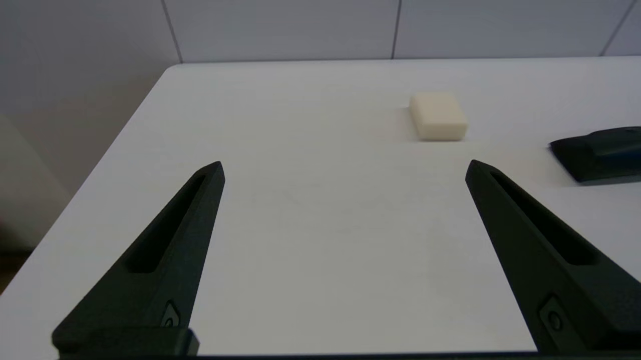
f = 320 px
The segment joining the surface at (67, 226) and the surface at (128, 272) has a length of 0.34 m.
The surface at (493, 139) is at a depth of 0.43 m.
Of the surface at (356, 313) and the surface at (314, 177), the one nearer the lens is the surface at (356, 313).
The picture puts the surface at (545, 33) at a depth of 0.59 m.
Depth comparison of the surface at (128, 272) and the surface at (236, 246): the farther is the surface at (236, 246).
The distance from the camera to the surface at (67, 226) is 0.33 m.
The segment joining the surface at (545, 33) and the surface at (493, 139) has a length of 0.32 m.
